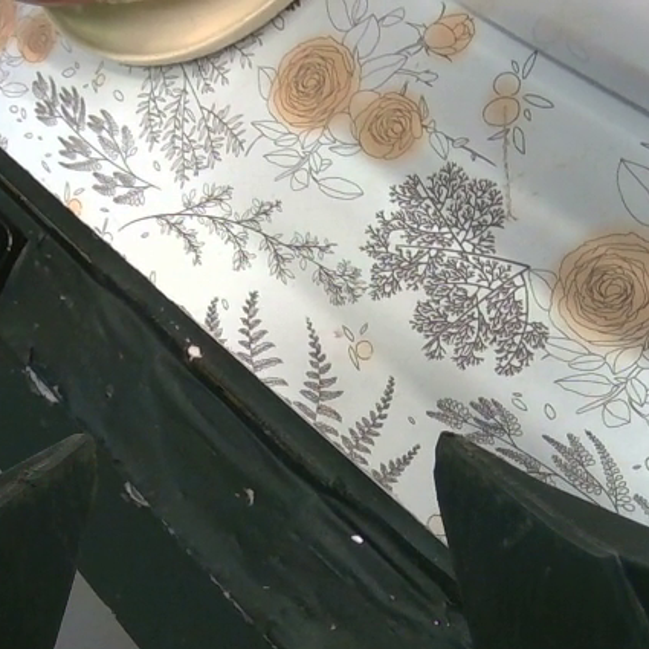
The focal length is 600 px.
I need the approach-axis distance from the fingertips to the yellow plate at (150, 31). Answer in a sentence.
Along the gripper's pointing direction, the yellow plate at (150, 31) lies ahead of the fingertips by 8.6 in.
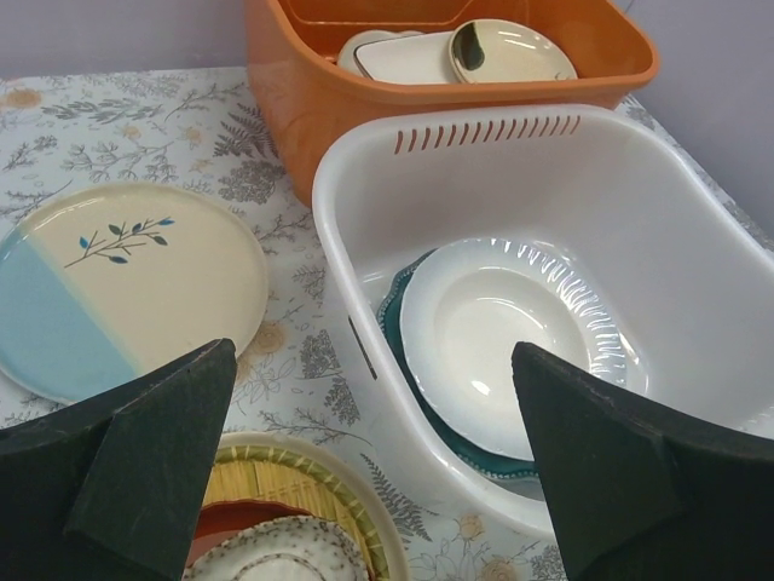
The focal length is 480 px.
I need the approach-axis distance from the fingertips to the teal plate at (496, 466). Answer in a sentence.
Along the gripper's pointing direction, the teal plate at (496, 466) lies ahead of the fingertips by 1.4 in.
